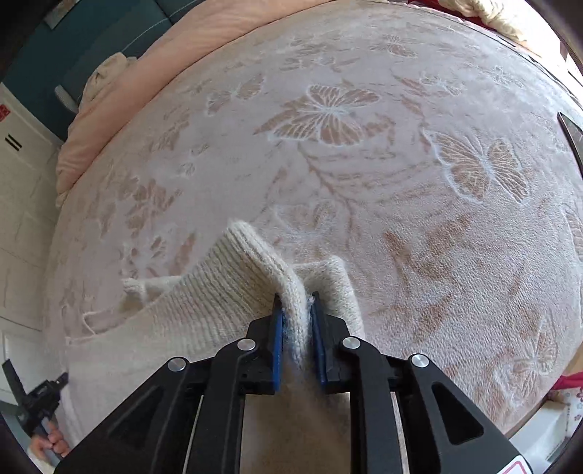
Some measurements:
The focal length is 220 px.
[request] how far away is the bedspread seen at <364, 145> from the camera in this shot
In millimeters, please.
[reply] 184
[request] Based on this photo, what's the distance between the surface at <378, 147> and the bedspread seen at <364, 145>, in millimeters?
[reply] 13
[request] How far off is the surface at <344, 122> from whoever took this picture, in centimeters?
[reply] 20.4
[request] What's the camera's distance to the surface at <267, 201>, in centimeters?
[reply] 19.3
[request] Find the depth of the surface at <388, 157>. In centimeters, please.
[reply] 17.1
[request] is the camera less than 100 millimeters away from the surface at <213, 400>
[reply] Yep.
